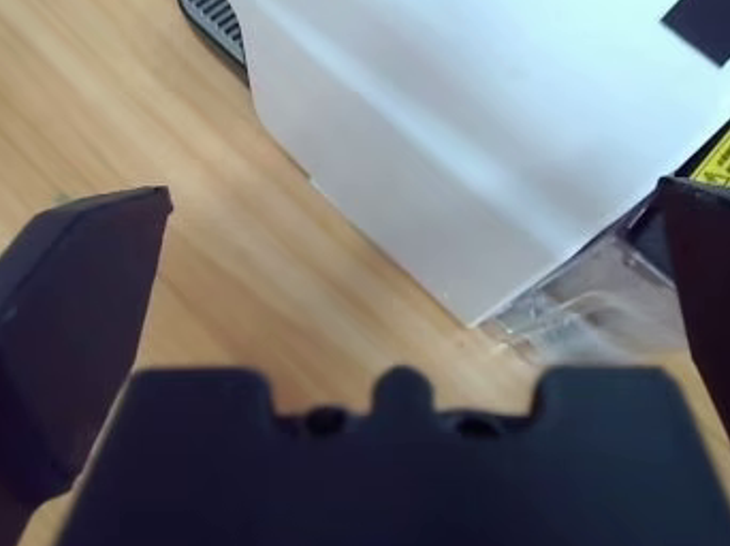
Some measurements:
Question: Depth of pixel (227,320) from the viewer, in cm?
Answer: 33.8 cm

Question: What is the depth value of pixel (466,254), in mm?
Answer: 271 mm

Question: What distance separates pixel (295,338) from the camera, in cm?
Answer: 33.9 cm

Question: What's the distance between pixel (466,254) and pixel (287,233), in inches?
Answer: 4.7 in

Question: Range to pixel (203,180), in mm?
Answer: 357 mm

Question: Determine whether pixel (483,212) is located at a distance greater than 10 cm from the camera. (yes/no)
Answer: Yes

